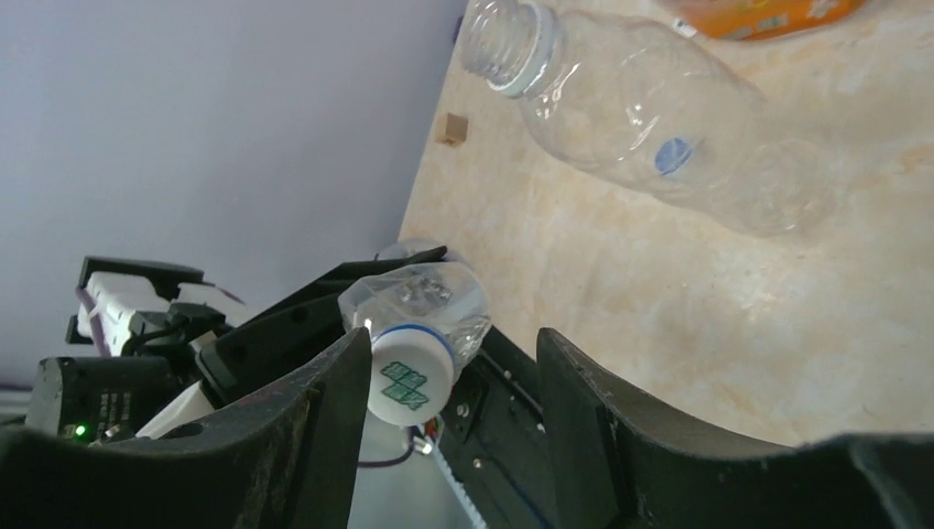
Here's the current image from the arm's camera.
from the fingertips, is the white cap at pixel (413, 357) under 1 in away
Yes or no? yes
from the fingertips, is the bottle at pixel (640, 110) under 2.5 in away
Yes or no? no
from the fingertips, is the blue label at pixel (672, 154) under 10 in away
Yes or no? yes
